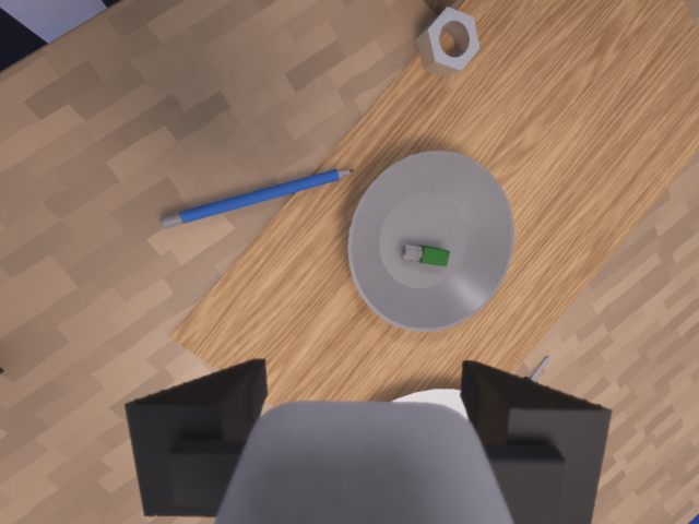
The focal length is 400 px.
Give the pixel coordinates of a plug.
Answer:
[425, 254]

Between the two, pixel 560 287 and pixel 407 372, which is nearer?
pixel 407 372

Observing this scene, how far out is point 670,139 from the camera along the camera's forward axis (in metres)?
0.388

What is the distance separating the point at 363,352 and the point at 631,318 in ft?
0.983

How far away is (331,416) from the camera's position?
0.272 feet

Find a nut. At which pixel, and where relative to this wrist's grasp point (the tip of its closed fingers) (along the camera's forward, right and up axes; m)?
[461, 39], offset (0.162, 0.081, 0.213)

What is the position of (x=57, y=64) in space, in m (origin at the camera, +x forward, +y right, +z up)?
(0.252, -0.186, 0.125)

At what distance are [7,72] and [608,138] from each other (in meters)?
0.470

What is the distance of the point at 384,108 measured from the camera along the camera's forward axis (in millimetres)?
309

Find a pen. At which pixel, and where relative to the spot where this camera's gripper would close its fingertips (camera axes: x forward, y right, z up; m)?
[252, 198], offset (0.144, -0.075, 0.088)

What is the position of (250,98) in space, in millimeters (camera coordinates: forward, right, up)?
(285, -71, 117)

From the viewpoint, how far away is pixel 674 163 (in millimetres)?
395

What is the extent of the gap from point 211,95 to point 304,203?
9.9 centimetres

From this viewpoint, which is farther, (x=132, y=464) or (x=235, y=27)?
(x=132, y=464)

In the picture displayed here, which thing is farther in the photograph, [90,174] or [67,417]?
[67,417]

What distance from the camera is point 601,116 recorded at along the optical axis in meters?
0.362

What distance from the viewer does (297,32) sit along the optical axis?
28.5 cm

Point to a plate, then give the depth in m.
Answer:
(435, 217), 0.333 m

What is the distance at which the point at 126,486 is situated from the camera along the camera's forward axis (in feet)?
1.025

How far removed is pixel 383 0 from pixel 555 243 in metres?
0.258

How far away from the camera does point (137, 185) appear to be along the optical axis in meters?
0.276
